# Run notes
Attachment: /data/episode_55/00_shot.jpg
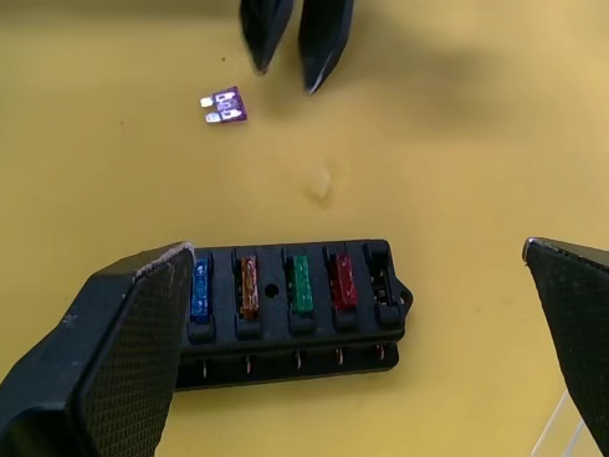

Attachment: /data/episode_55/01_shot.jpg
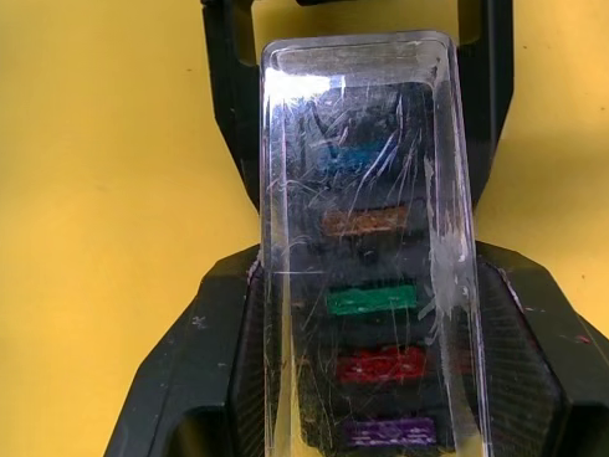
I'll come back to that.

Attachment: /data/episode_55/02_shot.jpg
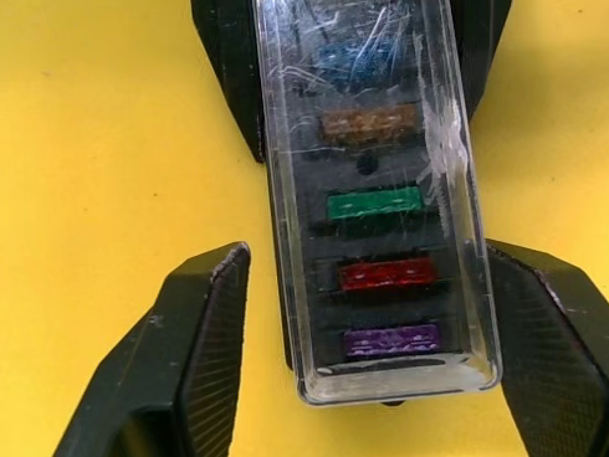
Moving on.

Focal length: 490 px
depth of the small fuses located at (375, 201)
Approx. 99 mm.
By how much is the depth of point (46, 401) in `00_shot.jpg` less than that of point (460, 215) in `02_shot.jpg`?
39 mm.
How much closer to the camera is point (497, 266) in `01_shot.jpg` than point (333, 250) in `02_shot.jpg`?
20 mm.
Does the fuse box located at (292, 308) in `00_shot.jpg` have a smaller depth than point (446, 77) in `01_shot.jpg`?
No.
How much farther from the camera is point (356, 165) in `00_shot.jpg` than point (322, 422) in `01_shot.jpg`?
127 mm.
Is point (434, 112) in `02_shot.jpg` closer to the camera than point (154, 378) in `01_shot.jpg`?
No.
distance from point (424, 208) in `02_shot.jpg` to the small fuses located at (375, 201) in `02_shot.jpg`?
Approx. 10 mm.
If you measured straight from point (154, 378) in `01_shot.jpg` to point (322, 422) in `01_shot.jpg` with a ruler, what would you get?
Approx. 40 mm.
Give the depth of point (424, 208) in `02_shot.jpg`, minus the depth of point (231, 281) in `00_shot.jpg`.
-72 mm.
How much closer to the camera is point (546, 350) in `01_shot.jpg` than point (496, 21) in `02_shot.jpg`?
46 mm.
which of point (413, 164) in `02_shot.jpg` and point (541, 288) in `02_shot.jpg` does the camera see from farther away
Point (413, 164) in `02_shot.jpg`.
